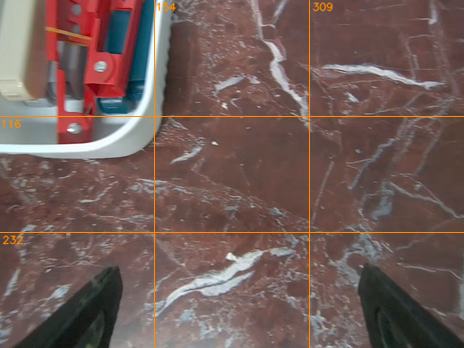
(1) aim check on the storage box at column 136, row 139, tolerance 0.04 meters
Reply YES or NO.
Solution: NO
